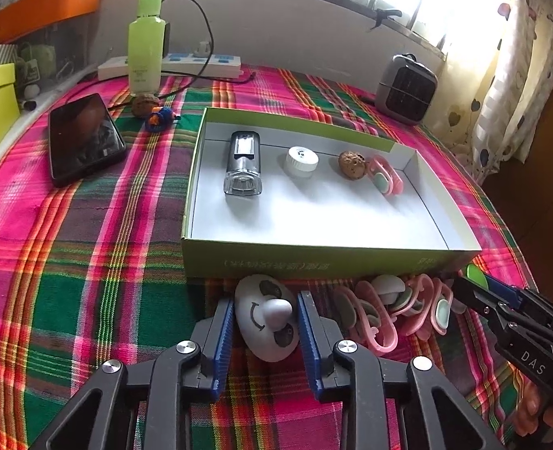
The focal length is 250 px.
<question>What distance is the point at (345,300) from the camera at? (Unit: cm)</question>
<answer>Estimated at 13.8 centimetres.</answer>
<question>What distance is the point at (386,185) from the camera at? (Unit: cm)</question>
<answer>Estimated at 22.7 centimetres.</answer>
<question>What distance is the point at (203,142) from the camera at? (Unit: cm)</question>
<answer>Estimated at 20.2 centimetres.</answer>
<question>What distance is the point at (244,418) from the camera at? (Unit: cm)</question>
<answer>Estimated at 9.4 centimetres.</answer>
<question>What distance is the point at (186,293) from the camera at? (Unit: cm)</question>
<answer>Estimated at 13.0 centimetres.</answer>
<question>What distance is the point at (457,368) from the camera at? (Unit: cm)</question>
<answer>Estimated at 13.1 centimetres.</answer>
